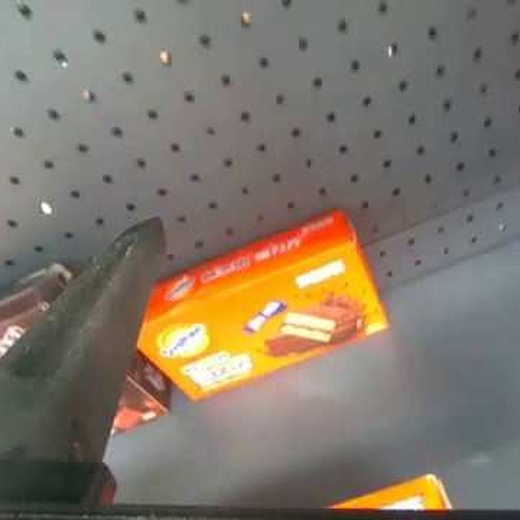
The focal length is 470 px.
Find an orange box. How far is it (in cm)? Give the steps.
Pixel: (257, 311)
Opposite edges: (148, 355), (367, 266)
Size in the image = √((367 − 148)² + (355 − 266)²) = 236 px
Physical size ≈ 17.1 cm
Depth = focal length × physical size ÷ size in the image = 470 × 17.1 ÷ 236 = 34.1 cm
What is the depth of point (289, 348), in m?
0.366
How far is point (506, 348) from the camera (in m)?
0.329
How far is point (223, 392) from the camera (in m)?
0.381
